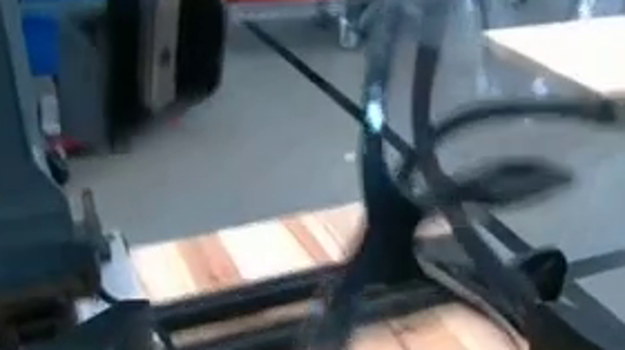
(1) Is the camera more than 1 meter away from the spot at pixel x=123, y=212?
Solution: Yes
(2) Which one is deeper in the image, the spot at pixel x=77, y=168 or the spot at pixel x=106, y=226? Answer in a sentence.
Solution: Between the spot at pixel x=106, y=226 and the spot at pixel x=77, y=168, the one lying at greater depth is the spot at pixel x=77, y=168.
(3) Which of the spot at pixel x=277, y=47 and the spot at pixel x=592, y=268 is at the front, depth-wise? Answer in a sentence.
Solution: Comparing the spot at pixel x=277, y=47 and the spot at pixel x=592, y=268, the smaller distance from the camera belongs to the spot at pixel x=592, y=268.
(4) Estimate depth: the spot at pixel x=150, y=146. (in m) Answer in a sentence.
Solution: From the lens, the spot at pixel x=150, y=146 is about 2.55 meters away.
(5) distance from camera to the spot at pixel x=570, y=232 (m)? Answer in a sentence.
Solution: The range from the camera to the spot at pixel x=570, y=232 is 2.11 meters.
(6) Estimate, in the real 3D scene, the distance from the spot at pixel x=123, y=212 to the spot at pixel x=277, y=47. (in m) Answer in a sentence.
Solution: The spot at pixel x=123, y=212 and the spot at pixel x=277, y=47 sit about 1.30 meters from each other.
